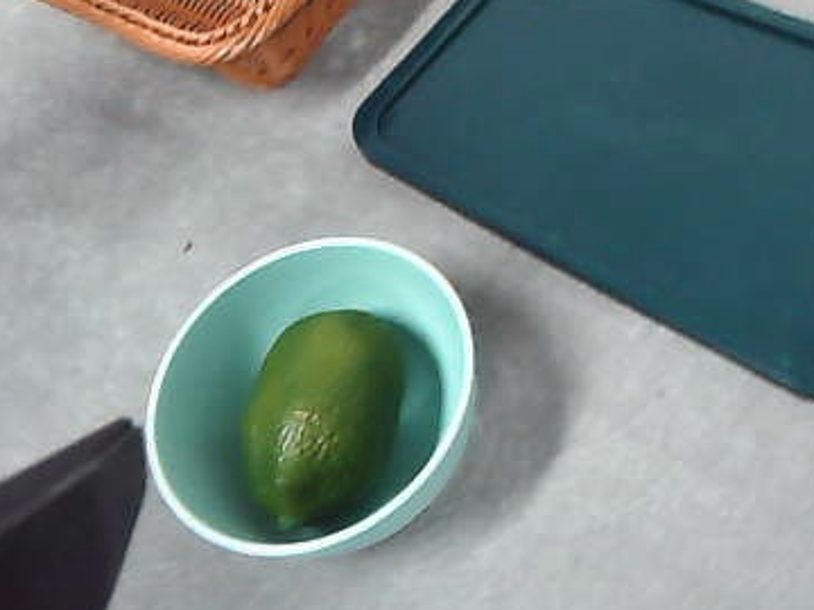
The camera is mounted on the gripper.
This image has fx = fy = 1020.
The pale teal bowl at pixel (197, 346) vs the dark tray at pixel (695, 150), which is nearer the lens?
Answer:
pale teal bowl
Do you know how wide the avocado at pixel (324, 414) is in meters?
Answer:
0.054
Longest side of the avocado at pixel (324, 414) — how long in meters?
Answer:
0.081
